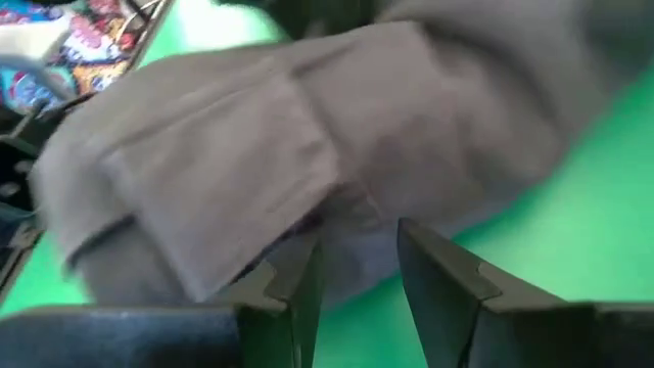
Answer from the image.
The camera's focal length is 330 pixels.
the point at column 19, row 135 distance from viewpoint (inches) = 9
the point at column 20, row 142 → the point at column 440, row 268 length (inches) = 11
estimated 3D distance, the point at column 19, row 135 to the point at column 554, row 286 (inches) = 13
